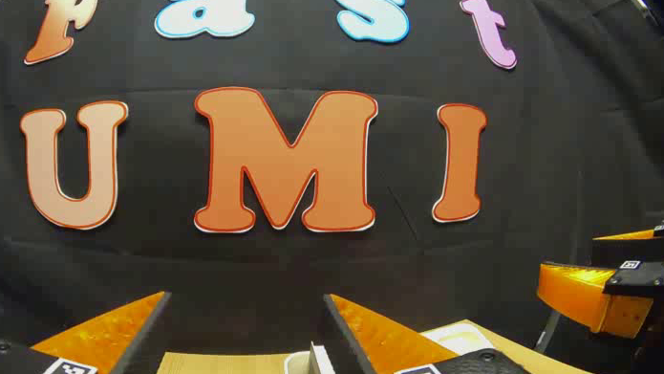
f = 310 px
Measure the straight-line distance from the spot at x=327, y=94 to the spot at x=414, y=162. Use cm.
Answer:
Straight line: 24.9 cm.
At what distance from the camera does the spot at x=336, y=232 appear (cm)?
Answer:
I'd estimate 63.3 cm.
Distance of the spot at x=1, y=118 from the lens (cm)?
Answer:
It's about 40.5 cm away.
